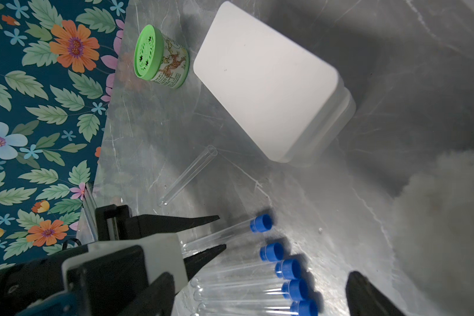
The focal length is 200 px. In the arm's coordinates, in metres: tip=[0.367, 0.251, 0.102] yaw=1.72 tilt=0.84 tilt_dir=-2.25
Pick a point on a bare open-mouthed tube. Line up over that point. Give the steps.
Bare open-mouthed tube: pixel (190, 175)
Going straight down, the gripper lands at: (319, 247)
Error right in the image ≈ -0.183 m
Error up in the image ≈ 0.067 m
Image right, in the arm's axes = (cos(yaw), sin(yaw)) = (cos(1.72), sin(1.72)) = (-0.149, 0.989)
Image up, in the arm's axes = (-sin(yaw), cos(yaw)) = (-0.989, -0.149)
Move = error right × image right + error up × image up = -0.183 × (-0.149, 0.989) + 0.067 × (-0.989, -0.149) = (-0.039, -0.191) m
Target = tip + move = (0.367, 0.251) + (-0.039, -0.191) = (0.328, 0.060) m
Distance to move = √((-0.039)² + (-0.191)²) = 0.195 m
Lined up before moving (within 0.02 m)? 0.195 ≥ 0.02, so no
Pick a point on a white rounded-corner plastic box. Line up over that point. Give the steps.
White rounded-corner plastic box: pixel (266, 79)
Going straight down, the gripper lands at: (319, 247)
Error right in the image ≈ -0.015 m
Error up in the image ≈ 0.117 m
Image right, in the arm's axes = (cos(yaw), sin(yaw)) = (cos(1.72), sin(1.72)) = (-0.149, 0.989)
Image up, in the arm's axes = (-sin(yaw), cos(yaw)) = (-0.989, -0.149)
Move = error right × image right + error up × image up = -0.015 × (-0.149, 0.989) + 0.117 × (-0.989, -0.149) = (-0.113, -0.032) m
Target = tip + move = (0.367, 0.251) + (-0.113, -0.032) = (0.254, 0.219) m
Distance to move = √((-0.113)² + (-0.032)²) = 0.117 m
Lined up before moving (within 0.02 m)? 0.117 ≥ 0.02, so no
